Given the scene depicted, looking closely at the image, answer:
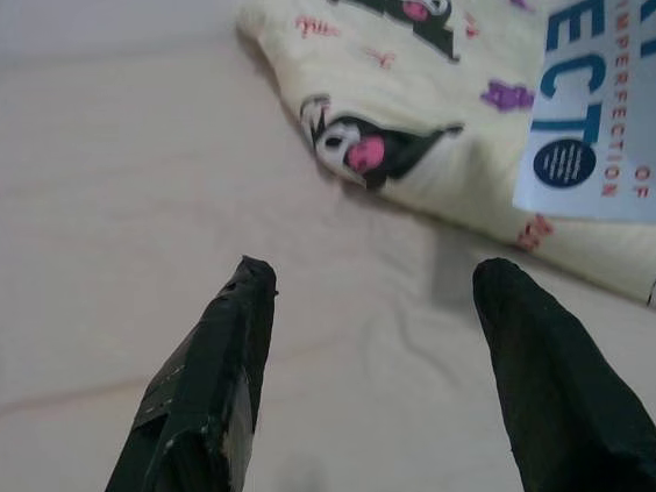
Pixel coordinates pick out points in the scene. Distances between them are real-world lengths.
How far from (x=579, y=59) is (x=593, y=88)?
0.079ft

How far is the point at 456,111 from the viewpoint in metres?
0.574

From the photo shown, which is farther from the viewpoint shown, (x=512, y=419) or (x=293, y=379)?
(x=293, y=379)

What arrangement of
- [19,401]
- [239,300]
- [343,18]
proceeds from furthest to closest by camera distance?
[343,18] > [19,401] > [239,300]

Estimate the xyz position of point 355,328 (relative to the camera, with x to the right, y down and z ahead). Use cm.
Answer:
(2.3, 6.9, 40.2)

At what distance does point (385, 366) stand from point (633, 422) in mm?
324

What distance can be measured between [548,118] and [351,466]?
0.871 feet

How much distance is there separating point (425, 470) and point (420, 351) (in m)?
0.093

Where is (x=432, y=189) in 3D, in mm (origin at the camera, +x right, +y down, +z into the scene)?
(100, -55, 456)

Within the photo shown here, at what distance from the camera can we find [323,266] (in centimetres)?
44.7

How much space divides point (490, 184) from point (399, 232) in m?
0.101

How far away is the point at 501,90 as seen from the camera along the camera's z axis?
62.0cm

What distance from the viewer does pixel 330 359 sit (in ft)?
1.241

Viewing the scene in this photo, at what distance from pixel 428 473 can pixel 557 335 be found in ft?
0.954

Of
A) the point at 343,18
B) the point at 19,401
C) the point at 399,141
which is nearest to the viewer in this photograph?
the point at 19,401

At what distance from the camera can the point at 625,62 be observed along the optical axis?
0.267 metres

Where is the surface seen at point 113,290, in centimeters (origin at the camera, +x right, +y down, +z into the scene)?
(-18.6, 3.8, 40.9)

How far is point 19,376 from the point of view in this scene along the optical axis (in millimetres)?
343

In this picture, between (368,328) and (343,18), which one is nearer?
(368,328)

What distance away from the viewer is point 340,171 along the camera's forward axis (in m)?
0.510

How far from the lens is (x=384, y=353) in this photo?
387 mm

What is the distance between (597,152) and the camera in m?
0.276

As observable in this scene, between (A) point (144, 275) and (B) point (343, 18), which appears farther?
(B) point (343, 18)
